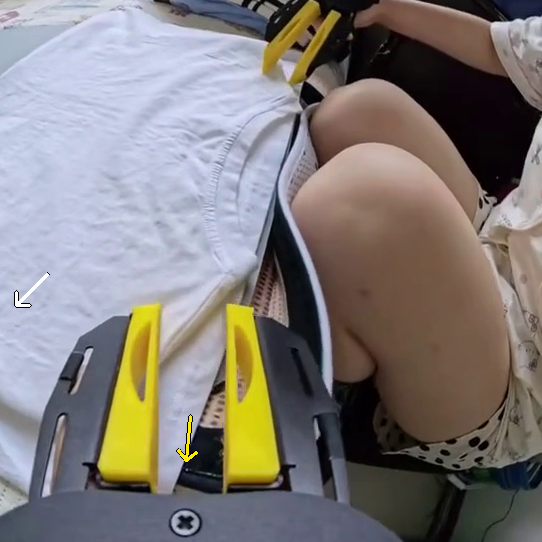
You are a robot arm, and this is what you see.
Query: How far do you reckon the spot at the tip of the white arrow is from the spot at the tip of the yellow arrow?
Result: 8.2 in
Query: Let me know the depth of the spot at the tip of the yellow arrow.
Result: 7.5 in
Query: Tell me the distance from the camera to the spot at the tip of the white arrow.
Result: 7.2 in
